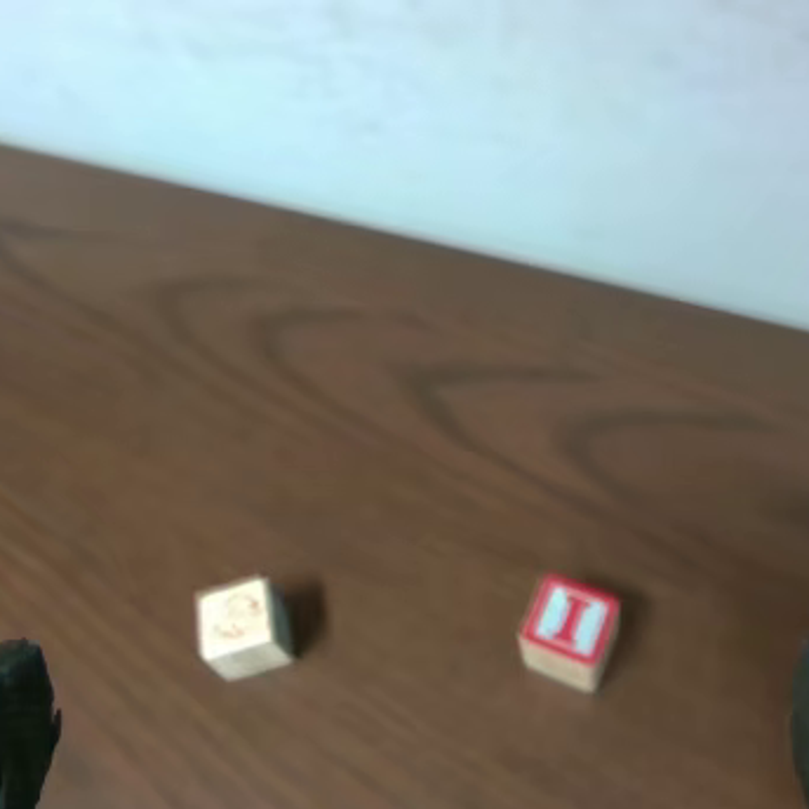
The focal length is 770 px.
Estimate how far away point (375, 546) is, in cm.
35.7
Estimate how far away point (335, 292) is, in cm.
46.4
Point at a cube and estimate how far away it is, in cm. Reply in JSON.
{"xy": [570, 622], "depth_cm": 28.6}
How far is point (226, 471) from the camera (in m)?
0.401
